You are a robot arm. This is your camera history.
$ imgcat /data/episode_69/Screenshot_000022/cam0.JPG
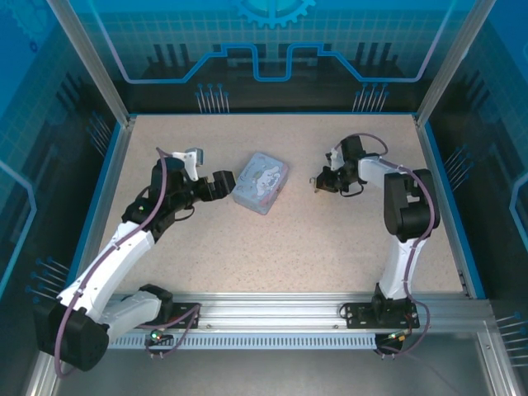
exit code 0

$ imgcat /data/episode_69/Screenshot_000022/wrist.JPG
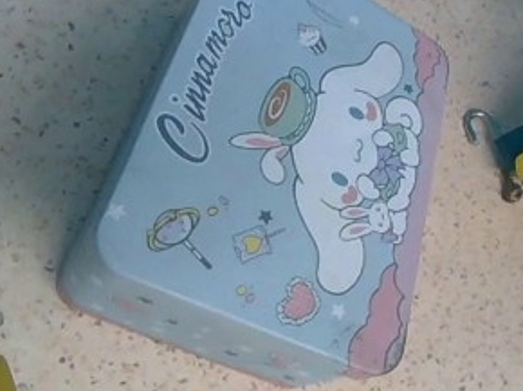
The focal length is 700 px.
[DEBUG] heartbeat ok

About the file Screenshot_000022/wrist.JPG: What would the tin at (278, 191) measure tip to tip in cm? roughly 18 cm
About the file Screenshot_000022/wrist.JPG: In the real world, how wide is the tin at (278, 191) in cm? roughly 13 cm
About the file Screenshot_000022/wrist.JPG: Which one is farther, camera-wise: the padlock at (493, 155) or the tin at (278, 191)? the padlock
